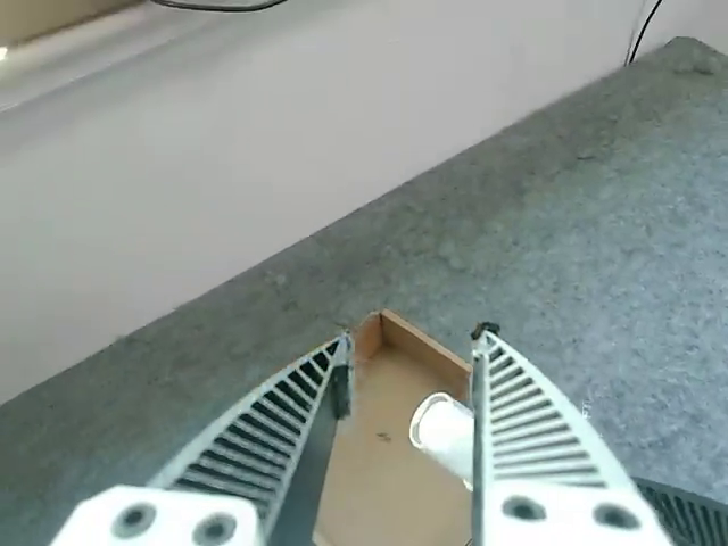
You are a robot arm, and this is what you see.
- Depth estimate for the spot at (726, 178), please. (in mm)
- approx. 487mm
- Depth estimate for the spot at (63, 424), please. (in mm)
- approx. 451mm
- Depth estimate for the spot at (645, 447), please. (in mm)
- approx. 350mm
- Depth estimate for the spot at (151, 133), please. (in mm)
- approx. 400mm
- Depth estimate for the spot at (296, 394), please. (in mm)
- approx. 109mm
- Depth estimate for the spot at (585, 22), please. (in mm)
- approx. 559mm
